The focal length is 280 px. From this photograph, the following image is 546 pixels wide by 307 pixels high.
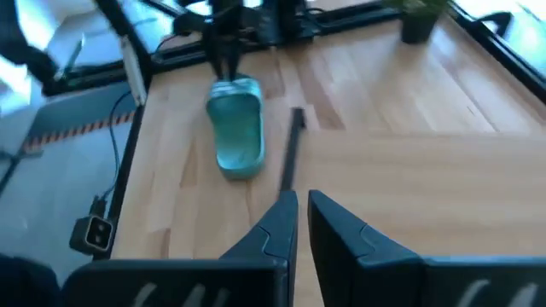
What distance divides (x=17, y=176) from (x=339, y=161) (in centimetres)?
223.5

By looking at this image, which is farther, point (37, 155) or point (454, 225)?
point (37, 155)

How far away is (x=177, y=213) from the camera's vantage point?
1.453 feet

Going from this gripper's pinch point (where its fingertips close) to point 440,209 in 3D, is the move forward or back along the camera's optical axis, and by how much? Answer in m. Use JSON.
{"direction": "forward", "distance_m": 0.126}

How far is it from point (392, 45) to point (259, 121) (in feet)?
1.171

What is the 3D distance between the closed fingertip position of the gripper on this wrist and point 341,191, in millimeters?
159

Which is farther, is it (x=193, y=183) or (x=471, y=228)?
(x=193, y=183)

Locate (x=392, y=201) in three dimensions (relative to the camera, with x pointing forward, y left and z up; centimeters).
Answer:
(24.6, -10.1, -4.1)

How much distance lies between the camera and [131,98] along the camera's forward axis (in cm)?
65.7

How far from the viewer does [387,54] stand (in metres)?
0.596

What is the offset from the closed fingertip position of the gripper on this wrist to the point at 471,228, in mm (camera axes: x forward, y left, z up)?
(113, -146, -40)

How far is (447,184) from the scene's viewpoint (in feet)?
0.812

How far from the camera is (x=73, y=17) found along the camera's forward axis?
10.040ft

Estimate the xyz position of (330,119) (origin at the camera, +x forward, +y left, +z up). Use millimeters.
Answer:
(510, -97, 65)

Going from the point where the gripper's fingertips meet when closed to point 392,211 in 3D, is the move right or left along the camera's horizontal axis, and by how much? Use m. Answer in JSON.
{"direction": "right", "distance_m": 0.088}

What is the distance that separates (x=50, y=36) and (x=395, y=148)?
3.788 metres

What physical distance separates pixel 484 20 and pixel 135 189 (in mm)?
768

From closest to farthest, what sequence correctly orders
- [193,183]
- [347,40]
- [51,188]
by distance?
1. [193,183]
2. [347,40]
3. [51,188]

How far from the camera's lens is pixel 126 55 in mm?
618

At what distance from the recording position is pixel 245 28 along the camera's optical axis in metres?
0.497

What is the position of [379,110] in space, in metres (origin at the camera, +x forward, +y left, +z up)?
(0.506, -0.185, 0.082)

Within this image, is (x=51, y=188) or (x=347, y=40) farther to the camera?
(x=51, y=188)

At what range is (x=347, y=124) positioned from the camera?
0.498 metres

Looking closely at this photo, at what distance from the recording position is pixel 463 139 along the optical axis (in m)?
0.272

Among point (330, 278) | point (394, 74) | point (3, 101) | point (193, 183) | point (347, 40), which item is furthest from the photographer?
point (3, 101)

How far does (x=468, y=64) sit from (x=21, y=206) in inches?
85.32

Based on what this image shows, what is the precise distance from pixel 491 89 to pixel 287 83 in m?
0.375
